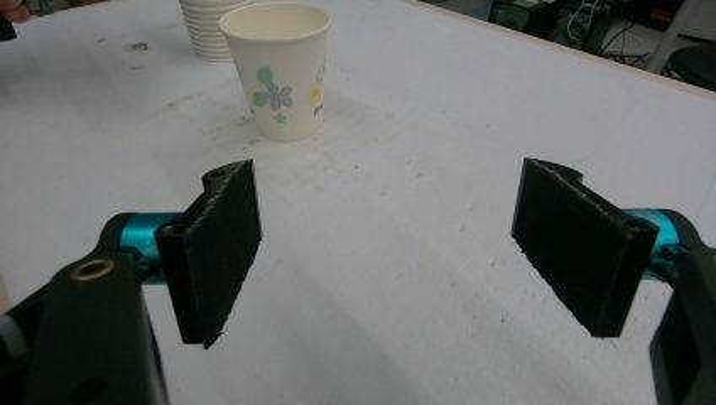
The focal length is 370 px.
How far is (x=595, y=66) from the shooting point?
378 mm

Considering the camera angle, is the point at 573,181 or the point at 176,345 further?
the point at 176,345

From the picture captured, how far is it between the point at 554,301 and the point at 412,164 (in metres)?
0.124

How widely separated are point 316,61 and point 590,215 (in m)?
0.208

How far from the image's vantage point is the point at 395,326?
0.175 meters

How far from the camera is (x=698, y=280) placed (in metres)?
0.065

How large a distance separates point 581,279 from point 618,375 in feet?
0.382

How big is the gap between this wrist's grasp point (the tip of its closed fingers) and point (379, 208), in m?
0.119

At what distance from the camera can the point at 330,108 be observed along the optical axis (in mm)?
313

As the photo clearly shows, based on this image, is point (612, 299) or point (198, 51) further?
point (198, 51)

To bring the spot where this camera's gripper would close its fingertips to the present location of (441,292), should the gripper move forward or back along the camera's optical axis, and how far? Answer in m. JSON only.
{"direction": "forward", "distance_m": 0.076}

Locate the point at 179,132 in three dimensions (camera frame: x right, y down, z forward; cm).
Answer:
(-13.9, -5.5, 28.6)

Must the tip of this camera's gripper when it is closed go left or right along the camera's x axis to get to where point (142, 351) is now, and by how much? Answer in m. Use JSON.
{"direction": "left", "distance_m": 0.038}

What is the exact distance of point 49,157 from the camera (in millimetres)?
262

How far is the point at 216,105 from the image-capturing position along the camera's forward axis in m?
0.316

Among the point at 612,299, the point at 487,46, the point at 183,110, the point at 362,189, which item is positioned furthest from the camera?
the point at 487,46

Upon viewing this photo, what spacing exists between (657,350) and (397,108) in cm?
27.0

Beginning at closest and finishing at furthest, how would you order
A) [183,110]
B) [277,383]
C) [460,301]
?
[277,383]
[460,301]
[183,110]

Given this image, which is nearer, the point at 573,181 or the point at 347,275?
the point at 573,181

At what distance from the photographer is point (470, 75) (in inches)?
14.26

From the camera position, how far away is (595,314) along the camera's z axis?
7.9 centimetres

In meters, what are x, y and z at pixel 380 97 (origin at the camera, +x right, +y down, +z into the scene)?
(0.021, -0.094, 0.328)

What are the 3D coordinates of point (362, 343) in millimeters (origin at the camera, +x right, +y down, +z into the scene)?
(2, 65, 169)

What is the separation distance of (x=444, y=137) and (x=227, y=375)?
0.715 ft

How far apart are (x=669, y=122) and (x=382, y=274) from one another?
291 mm

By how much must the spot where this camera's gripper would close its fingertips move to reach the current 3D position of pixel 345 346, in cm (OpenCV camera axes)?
(-1.4, 6.0, 5.6)

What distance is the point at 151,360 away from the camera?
49 millimetres
